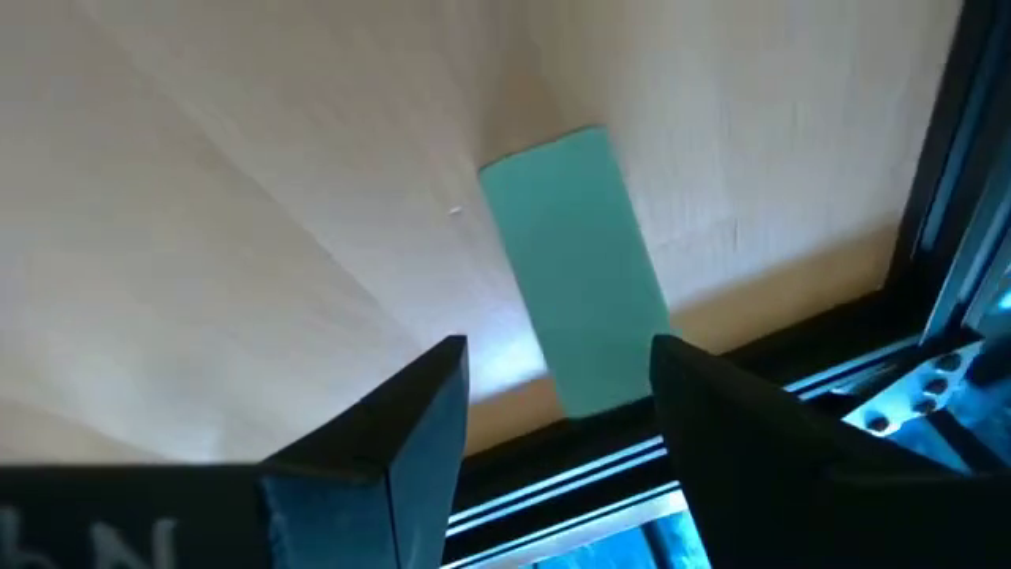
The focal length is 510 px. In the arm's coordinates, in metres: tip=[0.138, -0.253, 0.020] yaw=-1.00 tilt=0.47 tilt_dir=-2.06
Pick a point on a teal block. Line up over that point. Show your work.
Teal block: pixel (577, 323)
Where the gripper would land: (548, 361)
Error right in the image: about 0.007 m
Error up in the image: about 0.006 m
Image right, in the arm's axes = (cos(yaw), sin(yaw)) = (cos(-1.00), sin(-1.00)) = (0.540, -0.841)
Image up, in the arm's axes = (-sin(yaw), cos(yaw)) = (0.841, 0.540)
Move = error right * image right + error up * image up = 0.007 * (0.540, -0.841) + 0.006 * (0.841, 0.540) = (0.009, -0.003) m
New position = tip + move = (0.138, -0.253) + (0.009, -0.003) = (0.147, -0.256) m
Distance to move = sqrt(0.009^2 + (-0.003)^2) = 0.009 m
Lined up before the move (within 0.02 m)? 0.009 < 0.02, so yes
